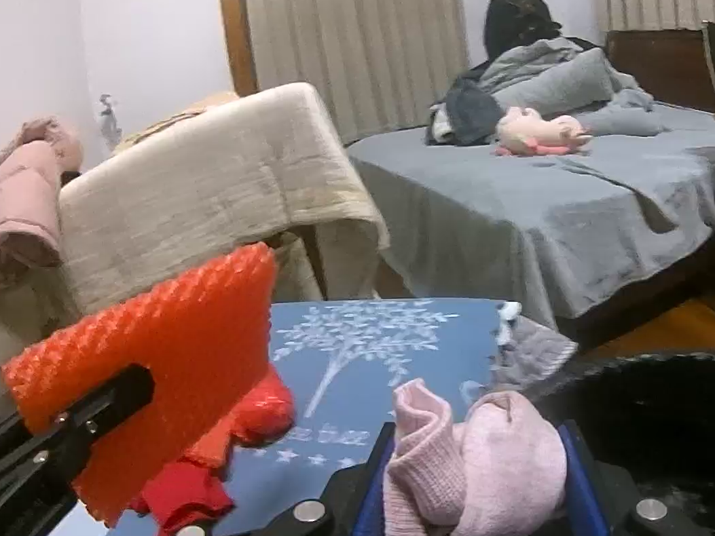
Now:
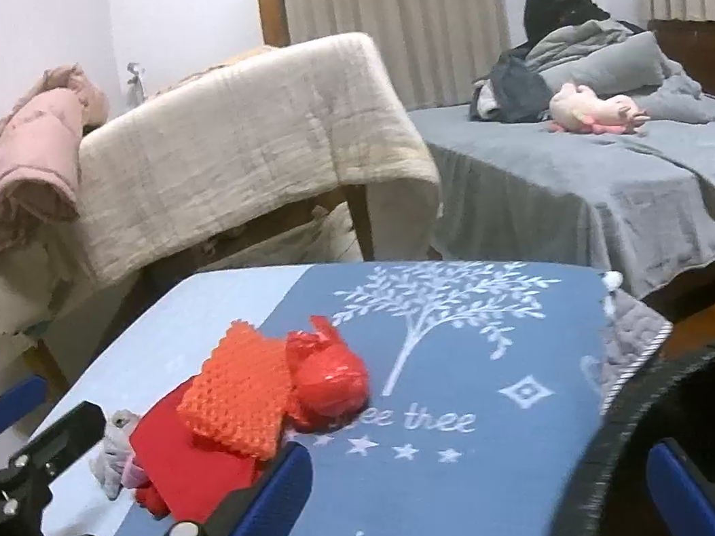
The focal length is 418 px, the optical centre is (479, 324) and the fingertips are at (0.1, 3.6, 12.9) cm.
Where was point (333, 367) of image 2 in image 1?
[264, 396]
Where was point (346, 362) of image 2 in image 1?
[275, 392]
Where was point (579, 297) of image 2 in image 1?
[472, 330]
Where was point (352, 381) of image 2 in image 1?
[278, 408]
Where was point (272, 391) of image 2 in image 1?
[222, 416]
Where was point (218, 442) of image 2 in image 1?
[181, 455]
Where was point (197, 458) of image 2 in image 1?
[168, 467]
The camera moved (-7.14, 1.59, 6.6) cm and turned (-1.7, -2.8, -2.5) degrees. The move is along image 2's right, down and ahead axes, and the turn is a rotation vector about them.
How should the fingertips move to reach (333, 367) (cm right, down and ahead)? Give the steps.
Same point in image 1: (264, 396)
Lens distortion: too large to triangulate
Depth by eye ≈ 25.2 cm
Right of the camera ≈ -9.2 cm
Down from the camera ≈ 2.7 cm
From the fingertips = (right, down, depth) − fingertips = (-9.2, 2.7, 25.2) − (0.1, 3.6, 12.9) = (-9.3, -0.9, 12.3) cm
If I closed now, would that point be between the fingertips? no
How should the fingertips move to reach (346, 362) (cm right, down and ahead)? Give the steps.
Same point in image 1: (275, 392)
Lens distortion: too large to triangulate
Depth by eye ≈ 26.0 cm
Right of the camera ≈ -8.6 cm
Down from the camera ≈ 2.5 cm
From the fingertips = (right, down, depth) − fingertips = (-8.6, 2.5, 26.0) − (0.1, 3.6, 12.9) = (-8.7, -1.1, 13.1) cm
If I closed now, would that point be between the fingertips? no
